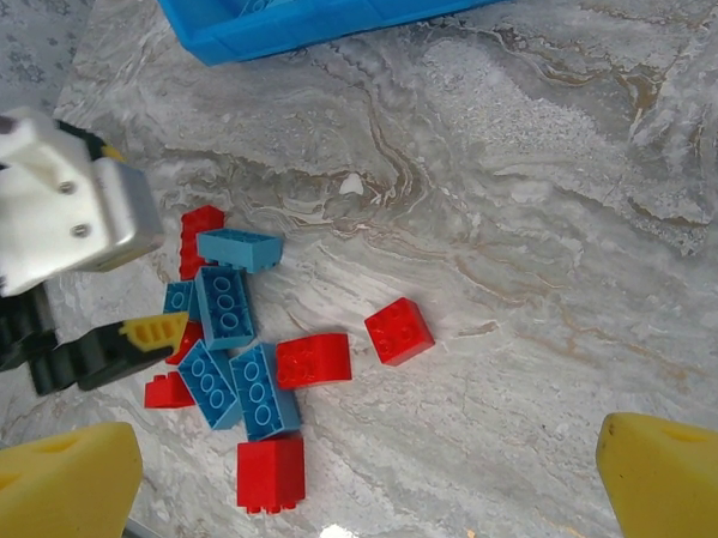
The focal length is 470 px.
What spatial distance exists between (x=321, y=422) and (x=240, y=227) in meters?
0.18

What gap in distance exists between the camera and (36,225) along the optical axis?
0.641 feet

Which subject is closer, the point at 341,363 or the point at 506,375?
the point at 506,375

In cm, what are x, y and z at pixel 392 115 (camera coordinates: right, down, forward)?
(2.6, -11.8, 35.9)

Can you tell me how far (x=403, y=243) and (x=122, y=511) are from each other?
0.837 ft

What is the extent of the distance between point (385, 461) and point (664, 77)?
0.933ft

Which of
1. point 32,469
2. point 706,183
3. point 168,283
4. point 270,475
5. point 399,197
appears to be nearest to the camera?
point 32,469

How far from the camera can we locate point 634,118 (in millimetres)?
270

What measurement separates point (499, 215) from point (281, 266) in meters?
0.17

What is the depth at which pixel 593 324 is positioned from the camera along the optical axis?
9.99 inches

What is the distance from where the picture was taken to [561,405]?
25.1 centimetres

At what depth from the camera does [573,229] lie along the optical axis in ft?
0.89

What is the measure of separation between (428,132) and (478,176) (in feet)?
0.18

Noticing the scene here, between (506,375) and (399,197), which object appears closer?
(506,375)

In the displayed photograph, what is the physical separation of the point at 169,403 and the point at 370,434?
0.16m

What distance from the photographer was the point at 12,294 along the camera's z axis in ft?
0.66

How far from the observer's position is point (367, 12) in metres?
0.35

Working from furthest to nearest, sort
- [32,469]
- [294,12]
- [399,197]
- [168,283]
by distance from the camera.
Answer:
[168,283]
[294,12]
[399,197]
[32,469]

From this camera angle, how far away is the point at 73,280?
512 mm

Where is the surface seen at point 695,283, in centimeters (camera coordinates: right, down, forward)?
(17.2, 0.7, 23.5)

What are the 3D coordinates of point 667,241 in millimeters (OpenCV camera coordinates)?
(165, -15, 246)

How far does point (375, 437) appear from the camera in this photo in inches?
11.73

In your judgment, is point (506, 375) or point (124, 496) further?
point (506, 375)
